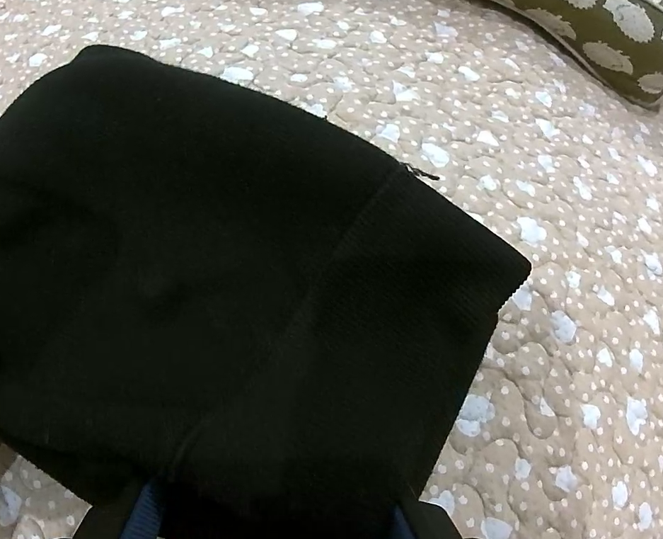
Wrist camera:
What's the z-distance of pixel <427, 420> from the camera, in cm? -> 11.6cm
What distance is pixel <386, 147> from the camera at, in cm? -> 20.5cm
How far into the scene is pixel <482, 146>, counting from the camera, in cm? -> 21.9cm
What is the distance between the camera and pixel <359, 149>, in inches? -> 4.9in
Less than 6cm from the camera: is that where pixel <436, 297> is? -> no
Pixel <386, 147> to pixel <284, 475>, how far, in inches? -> 6.2in
